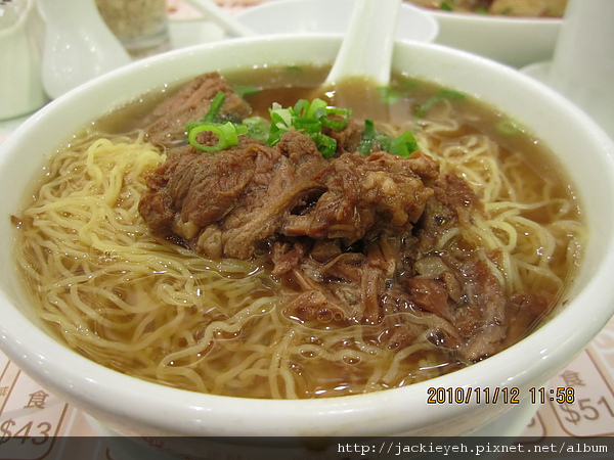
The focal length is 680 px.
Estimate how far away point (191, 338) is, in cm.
18.5
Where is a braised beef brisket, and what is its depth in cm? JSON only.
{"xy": [330, 228], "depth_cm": 19.1}
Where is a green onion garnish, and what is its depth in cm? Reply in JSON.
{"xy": [308, 122], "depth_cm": 22.2}
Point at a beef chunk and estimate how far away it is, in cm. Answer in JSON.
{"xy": [191, 108], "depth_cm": 25.6}
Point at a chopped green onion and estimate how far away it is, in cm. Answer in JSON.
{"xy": [219, 131], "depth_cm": 21.4}
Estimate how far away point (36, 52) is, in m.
0.325
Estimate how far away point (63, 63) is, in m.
0.312
